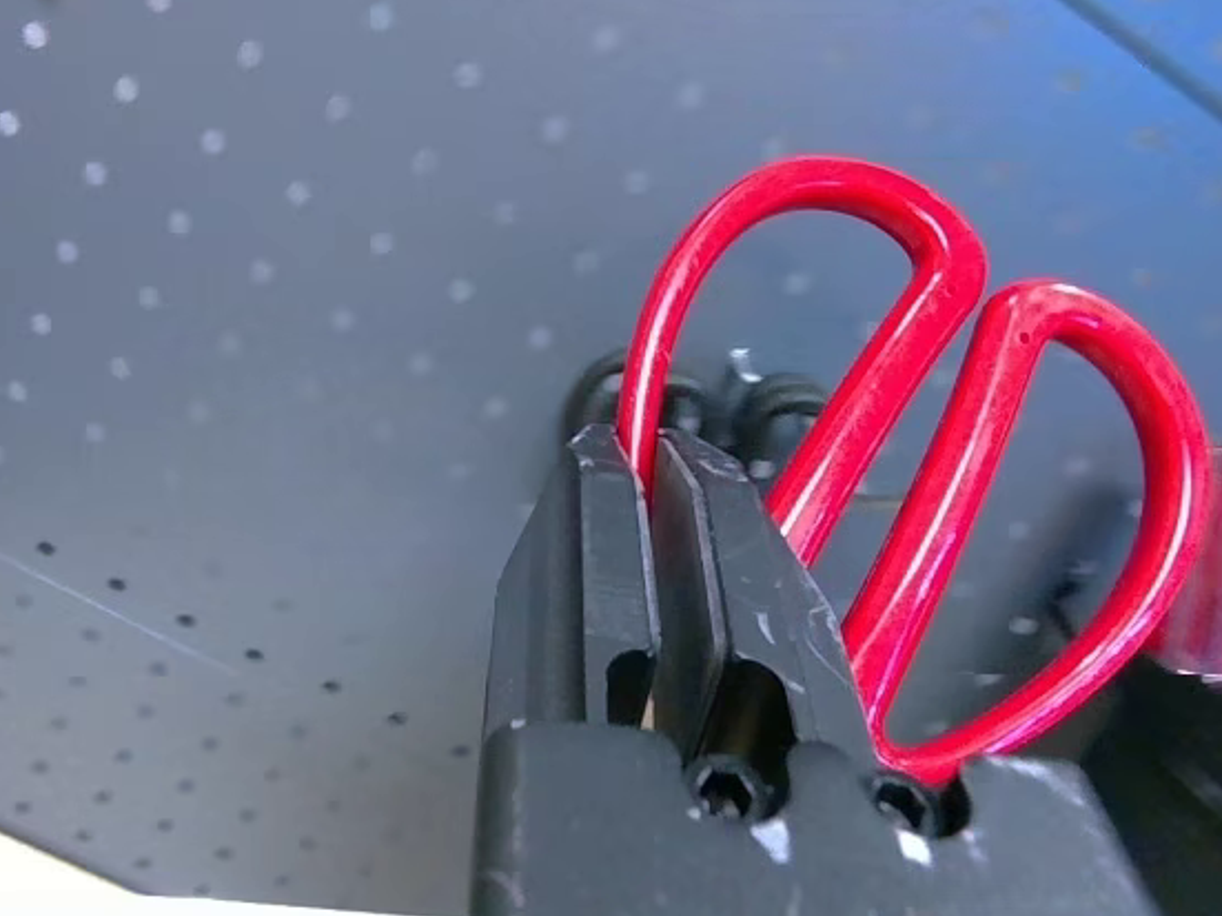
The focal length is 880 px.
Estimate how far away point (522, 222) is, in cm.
22.0
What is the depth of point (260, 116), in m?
0.215
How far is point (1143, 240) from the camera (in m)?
0.210
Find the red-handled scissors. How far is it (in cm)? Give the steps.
Pixel: (1030, 316)
Edge pixels: (908, 493), (1167, 608)
Span in pixels = sqrt((1167 - 908)^2 + (608 - 493)^2) = 283 px
Real span ≈ 3.7 cm
Distance from the camera = focal length * real span / span in pixels = 880 * 3.7 / 283 = 11.5 cm
